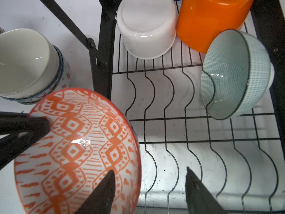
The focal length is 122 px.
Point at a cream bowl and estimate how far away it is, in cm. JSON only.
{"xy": [15, 63], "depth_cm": 22.2}
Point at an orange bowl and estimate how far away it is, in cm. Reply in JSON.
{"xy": [208, 22], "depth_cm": 18.0}
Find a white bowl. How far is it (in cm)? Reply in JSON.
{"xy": [147, 30], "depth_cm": 19.3}
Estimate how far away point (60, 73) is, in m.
0.219
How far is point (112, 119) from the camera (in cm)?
13.1
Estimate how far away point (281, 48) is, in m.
0.174
